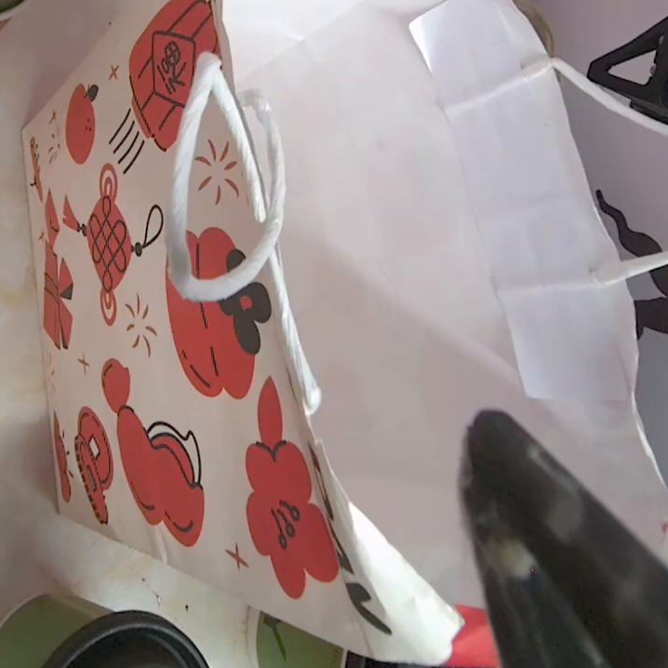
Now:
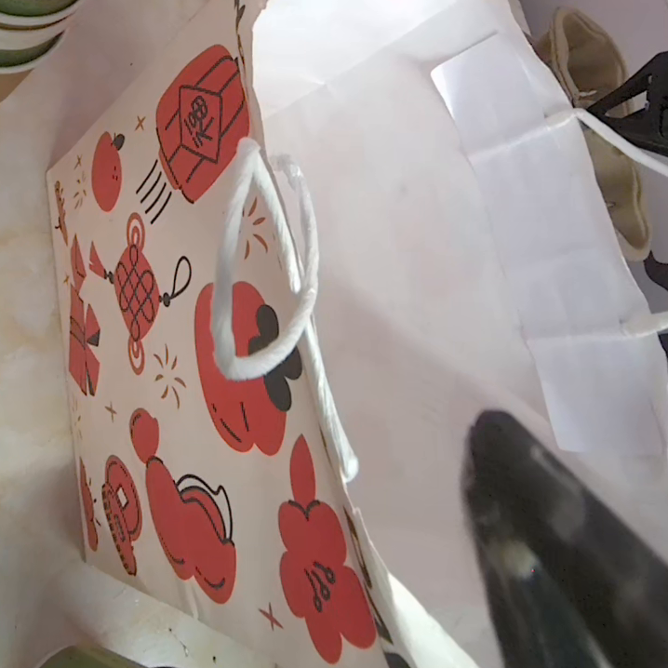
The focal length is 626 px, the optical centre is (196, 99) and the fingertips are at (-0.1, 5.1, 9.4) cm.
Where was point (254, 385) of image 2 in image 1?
[223, 328]
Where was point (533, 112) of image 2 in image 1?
[510, 62]
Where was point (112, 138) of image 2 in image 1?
[86, 89]
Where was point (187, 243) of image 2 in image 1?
[159, 191]
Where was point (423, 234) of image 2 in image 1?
[398, 189]
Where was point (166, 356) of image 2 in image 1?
[137, 306]
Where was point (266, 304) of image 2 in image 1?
[236, 248]
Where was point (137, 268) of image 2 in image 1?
[109, 219]
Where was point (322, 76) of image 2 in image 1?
[300, 31]
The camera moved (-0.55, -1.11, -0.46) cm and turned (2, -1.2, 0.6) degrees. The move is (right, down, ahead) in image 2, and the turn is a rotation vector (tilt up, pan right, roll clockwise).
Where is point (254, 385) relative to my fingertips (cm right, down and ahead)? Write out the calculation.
Same point in image 1: (223, 328)
Lens distortion: small, but non-square pixels can throw off triangulation
Depth ≈ 21.8 cm
Right of the camera ≈ 2.0 cm
Down from the camera ≈ 9.3 cm
From the fingertips = (right, down, depth) − fingertips = (2.0, 9.3, 21.8) − (-0.1, 5.1, 9.4) = (2.1, 4.2, 12.4) cm
Is that point where the fingertips would close? no
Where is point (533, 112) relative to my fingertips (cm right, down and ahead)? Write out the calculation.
Same point in image 1: (510, 62)
Lens distortion: small, but non-square pixels can throw off triangulation
Depth ≈ 25.2 cm
Right of the camera = (x − centre x) × depth ÷ focal length = (533 − 196) × 25.2 ÷ 626 = 13.6 cm
Down from the camera = (y − centre y) × depth ÷ focal length = (112 − 99) × 25.2 ÷ 626 = 0.5 cm
From the fingertips = (right, down, depth) − fingertips = (13.6, 0.5, 25.2) − (-0.1, 5.1, 9.4) = (13.7, -4.6, 15.8) cm
Is that point where the fingertips would close? no
